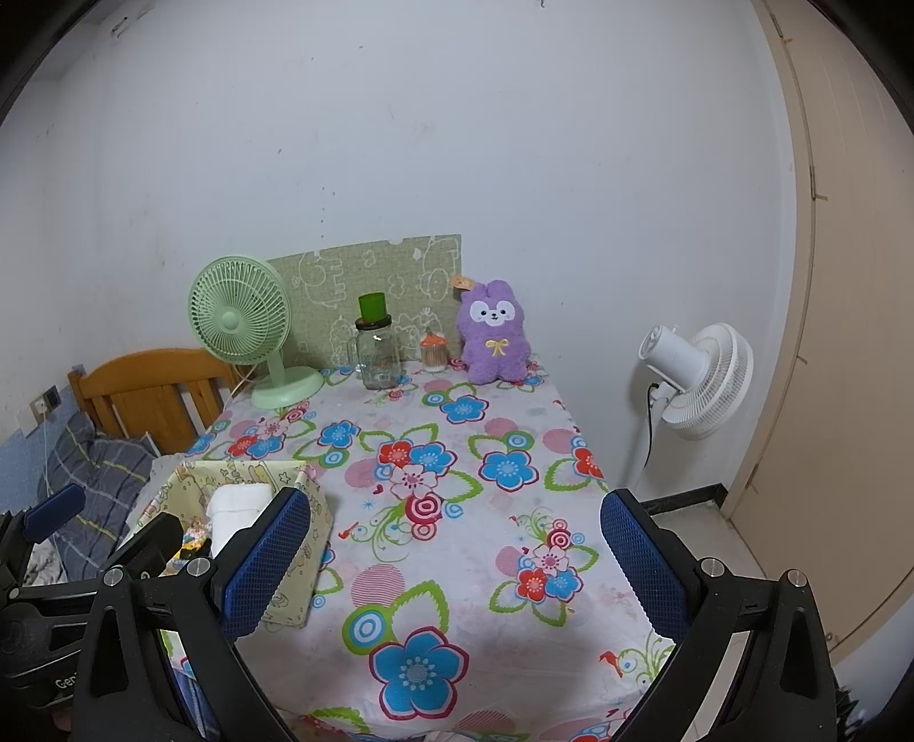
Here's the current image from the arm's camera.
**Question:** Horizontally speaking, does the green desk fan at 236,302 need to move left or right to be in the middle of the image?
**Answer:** Right.

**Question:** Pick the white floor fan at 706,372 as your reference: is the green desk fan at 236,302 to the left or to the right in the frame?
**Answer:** Left.

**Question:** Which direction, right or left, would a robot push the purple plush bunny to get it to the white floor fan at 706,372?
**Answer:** Right.

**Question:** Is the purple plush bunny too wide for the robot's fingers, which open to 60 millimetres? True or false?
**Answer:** True.

